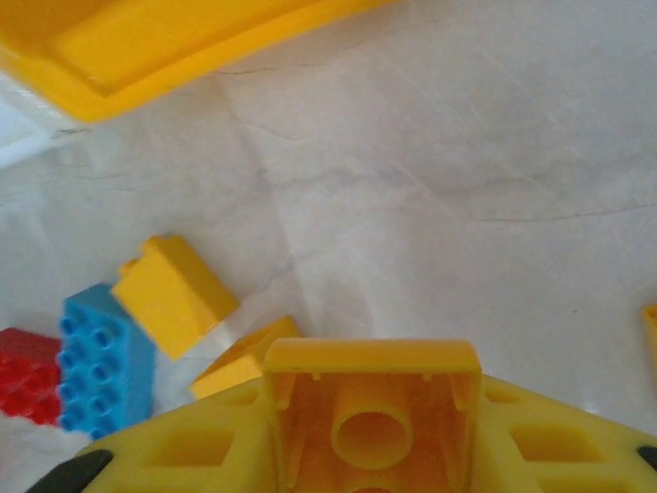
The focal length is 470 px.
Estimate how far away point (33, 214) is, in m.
0.21
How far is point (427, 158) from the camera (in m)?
0.16
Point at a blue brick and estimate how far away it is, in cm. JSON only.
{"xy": [105, 361], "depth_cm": 18.7}
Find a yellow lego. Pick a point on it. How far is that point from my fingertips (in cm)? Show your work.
Where the fingertips would meet: at (371, 399), depth: about 9.3 cm
Yellow lego: at (167, 289), depth: about 17.8 cm
Forward = object depth - fingertip depth = 17.8 - 9.3 = 8.5 cm
Right of the fingertips: about -7.6 cm
Down from the fingertips: about -1.0 cm
Distance = sqrt(forward^2 + right^2 + down^2) = sqrt(8.5^2 + (-7.6)^2 + (-1.0)^2) = 11.4 cm
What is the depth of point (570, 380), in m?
0.16
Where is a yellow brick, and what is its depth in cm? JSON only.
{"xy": [241, 364], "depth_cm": 15.8}
